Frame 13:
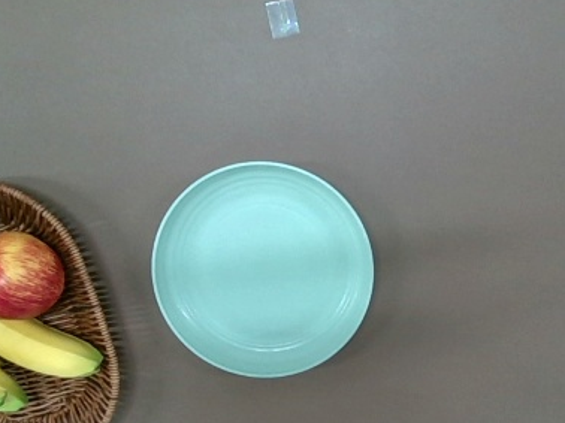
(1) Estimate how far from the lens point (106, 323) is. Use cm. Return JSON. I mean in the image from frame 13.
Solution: {"answer_cm": 56.1}
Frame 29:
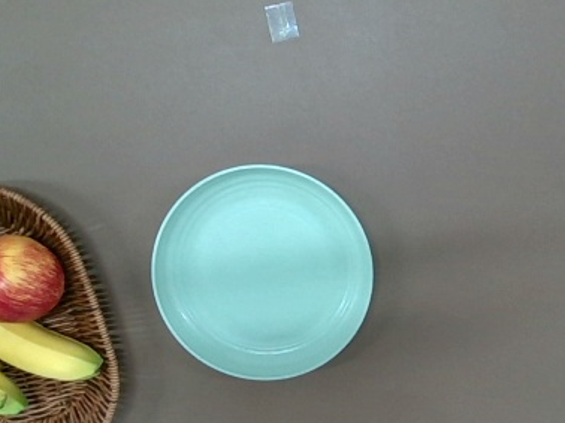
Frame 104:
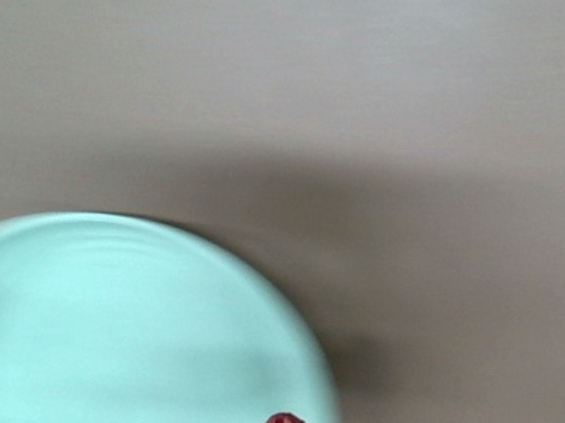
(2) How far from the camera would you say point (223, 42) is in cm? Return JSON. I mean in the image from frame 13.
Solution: {"answer_cm": 51.7}
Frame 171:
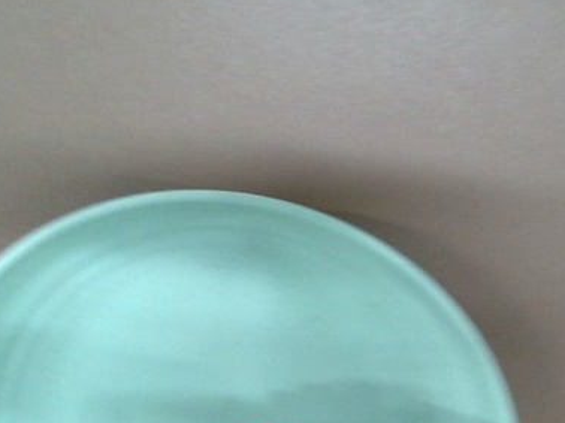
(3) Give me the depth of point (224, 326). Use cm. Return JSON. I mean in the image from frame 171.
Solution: {"answer_cm": 19.8}
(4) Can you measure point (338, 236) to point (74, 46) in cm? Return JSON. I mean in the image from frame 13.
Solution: {"answer_cm": 28.4}
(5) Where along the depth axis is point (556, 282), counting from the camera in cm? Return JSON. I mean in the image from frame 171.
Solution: {"answer_cm": 18.9}
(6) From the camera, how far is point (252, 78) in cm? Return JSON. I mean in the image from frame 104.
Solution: {"answer_cm": 24.6}
